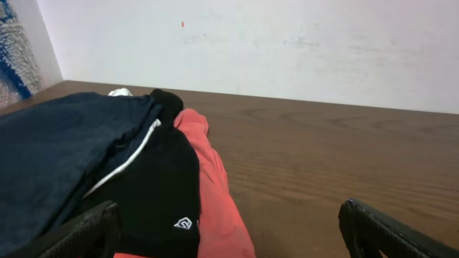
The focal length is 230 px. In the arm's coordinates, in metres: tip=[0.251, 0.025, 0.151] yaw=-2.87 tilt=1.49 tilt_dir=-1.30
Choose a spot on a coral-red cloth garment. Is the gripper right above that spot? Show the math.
Coral-red cloth garment: at (225, 242)
Spot straight below the gripper: below the image
Error right in the image ≈ 0.004 m
Error up in the image ≈ 0.085 m
Image right, in the arm's axes = (cos(yaw), sin(yaw)) = (cos(-2.87), sin(-2.87)) = (-0.963, -0.268)
Image up, in the arm's axes = (-sin(yaw), cos(yaw)) = (0.268, -0.963)
Move = error right * image right + error up * image up = 0.004 * (-0.963, -0.268) + 0.085 * (0.268, -0.963) = (0.019, -0.083) m
Target = tip + move = (0.251, 0.025) + (0.019, -0.083) = (0.270, -0.058) m
Distance to move = sqrt(0.019^2 + (-0.083)^2) = 0.085 m
Lined up (within 0.02 m)? 0.085 >= 0.02, so no
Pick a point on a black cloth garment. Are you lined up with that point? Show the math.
Black cloth garment: at (153, 190)
Spot straight below the gripper: below the image
Error right in the image ≈ -0.089 m
Error up in the image ≈ 0.148 m
Image right, in the arm's axes = (cos(yaw), sin(yaw)) = (cos(-2.87), sin(-2.87)) = (-0.963, -0.268)
Image up, in the arm's axes = (-sin(yaw), cos(yaw)) = (0.268, -0.963)
Move = error right * image right + error up * image up = -0.089 * (-0.963, -0.268) + 0.148 * (0.268, -0.963) = (0.125, -0.119) m
Target = tip + move = (0.251, 0.025) + (0.125, -0.119) = (0.376, -0.094) m
Distance to move = sqrt(0.125^2 + (-0.119)^2) = 0.173 m
Lined up (within 0.02 m)? 0.173 >= 0.02, so no
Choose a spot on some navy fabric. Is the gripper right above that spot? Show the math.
Navy fabric: at (61, 135)
Spot straight below the gripper: below the image
Error right in the image ≈ -0.254 m
Error up in the image ≈ 0.233 m
Image right, in the arm's axes = (cos(yaw), sin(yaw)) = (cos(-2.87), sin(-2.87)) = (-0.963, -0.268)
Image up, in the arm's axes = (-sin(yaw), cos(yaw)) = (0.268, -0.963)
Move = error right * image right + error up * image up = -0.254 * (-0.963, -0.268) + 0.233 * (0.268, -0.963) = (0.307, -0.156) m
Target = tip + move = (0.251, 0.025) + (0.307, -0.156) = (0.558, -0.131) m
Distance to move = sqrt(0.307^2 + (-0.156)^2) = 0.344 m
Lined up (within 0.02 m)? 0.344 >= 0.02, so no
